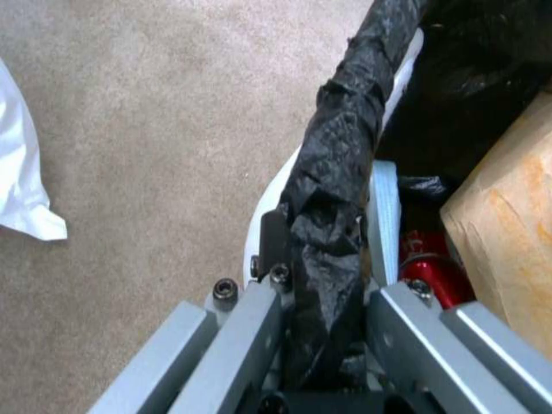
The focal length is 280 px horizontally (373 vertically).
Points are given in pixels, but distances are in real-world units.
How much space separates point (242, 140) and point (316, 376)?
1.759 ft

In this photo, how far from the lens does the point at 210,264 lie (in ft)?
1.526

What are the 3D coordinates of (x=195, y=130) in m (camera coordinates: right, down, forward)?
(-0.163, -0.114, 0.570)

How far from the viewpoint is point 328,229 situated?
3.85 inches

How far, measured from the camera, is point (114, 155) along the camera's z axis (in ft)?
1.628

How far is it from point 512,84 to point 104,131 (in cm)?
57.0

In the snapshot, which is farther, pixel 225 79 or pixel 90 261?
pixel 225 79

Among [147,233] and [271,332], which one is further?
[147,233]

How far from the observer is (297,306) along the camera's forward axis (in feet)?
0.295

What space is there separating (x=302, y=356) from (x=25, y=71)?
0.670 m

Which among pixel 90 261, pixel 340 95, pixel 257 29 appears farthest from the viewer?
pixel 257 29

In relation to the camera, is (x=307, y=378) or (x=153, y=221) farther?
(x=153, y=221)

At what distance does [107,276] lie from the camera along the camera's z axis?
0.413 m

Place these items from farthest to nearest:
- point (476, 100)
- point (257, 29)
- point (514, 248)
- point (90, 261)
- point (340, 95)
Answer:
point (257, 29)
point (90, 261)
point (476, 100)
point (514, 248)
point (340, 95)

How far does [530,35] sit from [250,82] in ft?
1.921

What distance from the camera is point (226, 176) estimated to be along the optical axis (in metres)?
0.548

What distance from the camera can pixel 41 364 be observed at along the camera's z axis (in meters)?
0.350

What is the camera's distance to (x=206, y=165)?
54.4 centimetres

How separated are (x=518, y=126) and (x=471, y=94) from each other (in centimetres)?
2.7

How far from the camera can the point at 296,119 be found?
67.0 centimetres

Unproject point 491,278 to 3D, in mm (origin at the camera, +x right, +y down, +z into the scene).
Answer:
(111, 28, 143)

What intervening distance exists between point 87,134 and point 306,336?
0.553 m

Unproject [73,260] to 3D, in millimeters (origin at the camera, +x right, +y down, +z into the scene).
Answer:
(-296, 60, 409)
